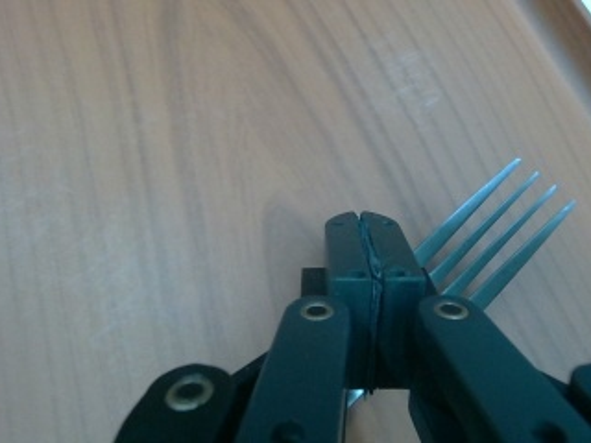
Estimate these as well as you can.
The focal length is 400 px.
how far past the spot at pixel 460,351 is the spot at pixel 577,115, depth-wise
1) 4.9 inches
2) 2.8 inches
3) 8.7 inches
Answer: 2
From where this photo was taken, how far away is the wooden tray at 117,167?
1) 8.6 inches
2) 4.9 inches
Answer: 2
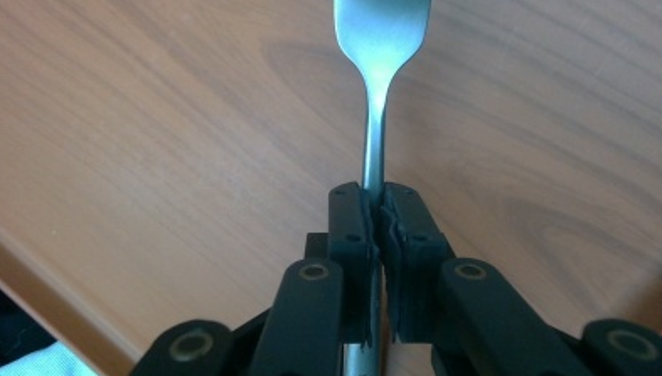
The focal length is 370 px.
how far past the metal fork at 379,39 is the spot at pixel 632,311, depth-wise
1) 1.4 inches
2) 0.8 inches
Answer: 2
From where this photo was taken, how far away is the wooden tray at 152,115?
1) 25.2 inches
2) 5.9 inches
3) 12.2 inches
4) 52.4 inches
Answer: 2
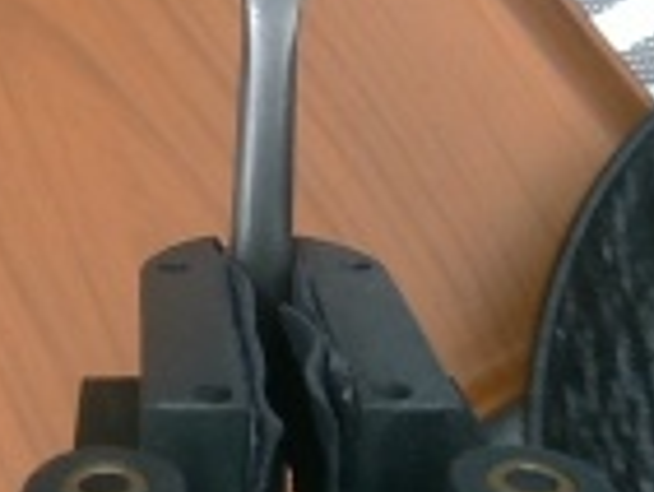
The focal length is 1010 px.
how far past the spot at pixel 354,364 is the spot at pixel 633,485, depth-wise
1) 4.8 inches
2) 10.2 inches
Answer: 1
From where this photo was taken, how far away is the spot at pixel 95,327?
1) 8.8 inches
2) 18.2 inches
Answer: 1
